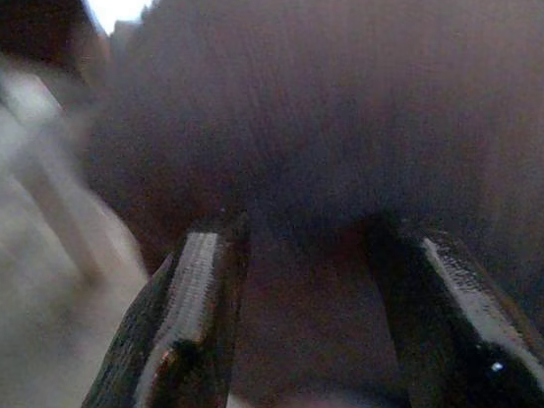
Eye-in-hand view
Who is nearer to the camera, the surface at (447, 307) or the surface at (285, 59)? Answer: the surface at (447, 307)
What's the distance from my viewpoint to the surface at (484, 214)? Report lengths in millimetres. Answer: 100 millimeters
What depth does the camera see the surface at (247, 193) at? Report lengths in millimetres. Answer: 107 millimeters
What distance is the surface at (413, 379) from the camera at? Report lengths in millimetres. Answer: 76 millimeters
